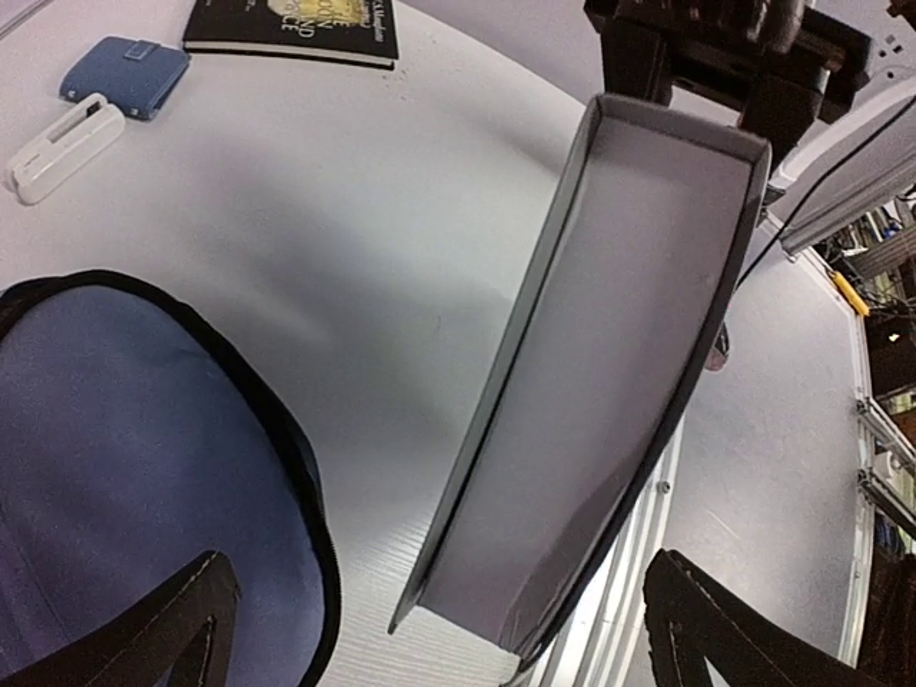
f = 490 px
> Which side of the photo is the bag at (150, 454) on, right or left?
left
> If each half of the frame held a separate inventory, which half's inventory, right or left, would contain the bag at (150, 454)?
left
